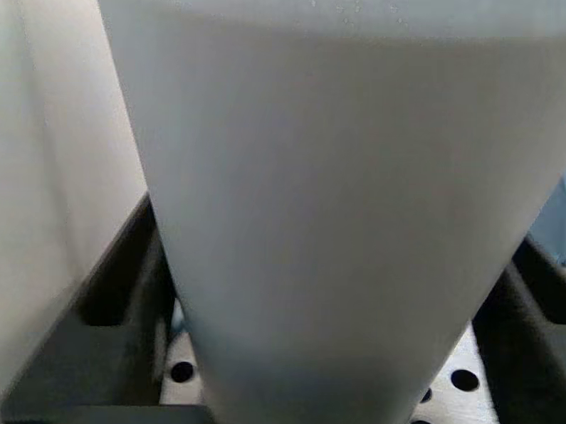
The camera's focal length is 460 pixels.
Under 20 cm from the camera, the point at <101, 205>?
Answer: Yes.
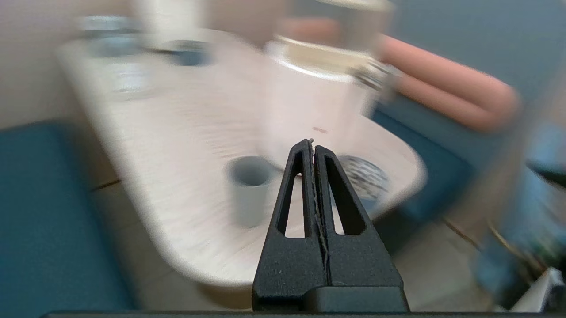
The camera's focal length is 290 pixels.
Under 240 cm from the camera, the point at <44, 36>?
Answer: Yes.
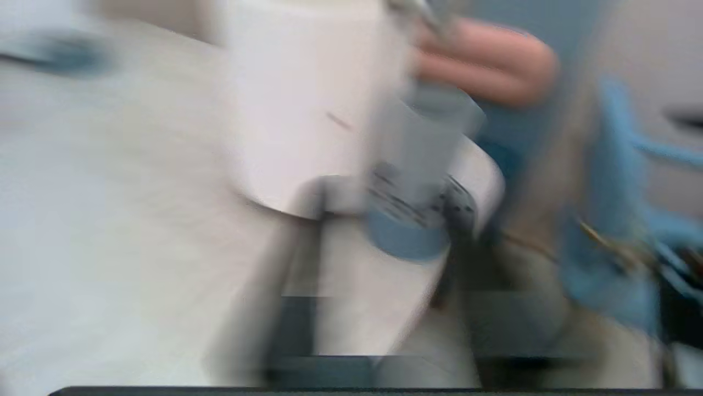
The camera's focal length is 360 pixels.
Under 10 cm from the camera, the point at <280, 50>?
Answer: No.
